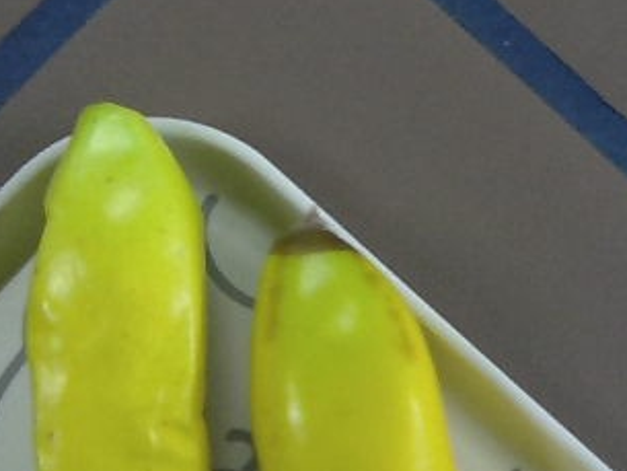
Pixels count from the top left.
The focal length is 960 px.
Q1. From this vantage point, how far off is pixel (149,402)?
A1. 16.2 centimeters from the camera.

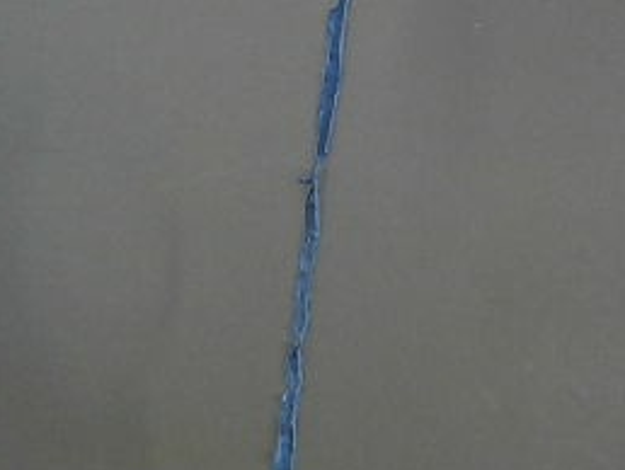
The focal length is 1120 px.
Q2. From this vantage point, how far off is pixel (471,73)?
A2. 37.2 centimeters from the camera.

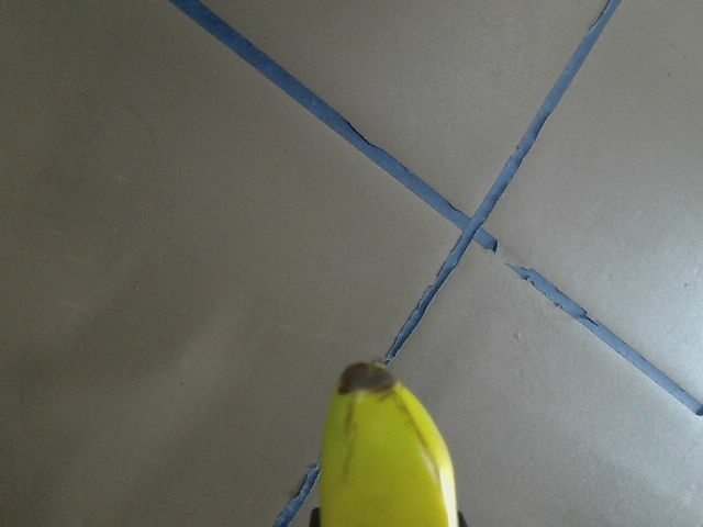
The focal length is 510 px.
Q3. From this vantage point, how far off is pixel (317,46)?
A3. 29.6 centimeters from the camera.

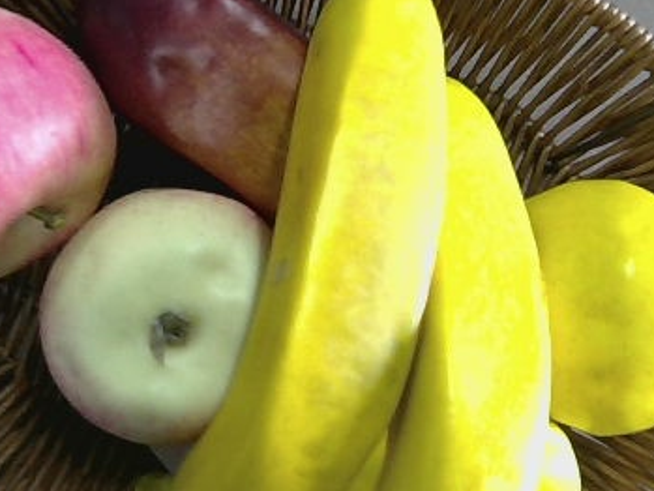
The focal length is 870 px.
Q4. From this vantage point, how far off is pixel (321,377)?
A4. 21.5 centimeters from the camera.

